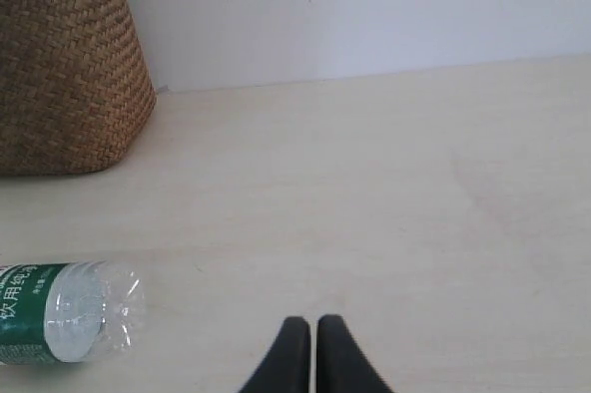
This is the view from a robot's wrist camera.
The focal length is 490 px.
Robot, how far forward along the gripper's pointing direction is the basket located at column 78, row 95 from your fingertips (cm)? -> 34.8 cm.
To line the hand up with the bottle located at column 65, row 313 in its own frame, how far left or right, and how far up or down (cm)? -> Left 13.7 cm; down 7.3 cm.
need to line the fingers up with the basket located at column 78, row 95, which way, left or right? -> Left.
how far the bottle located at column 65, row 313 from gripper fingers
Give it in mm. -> 208 mm.
